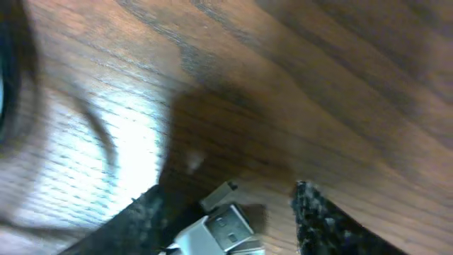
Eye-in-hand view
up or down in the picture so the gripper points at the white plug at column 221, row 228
down
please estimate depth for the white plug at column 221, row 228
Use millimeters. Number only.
100
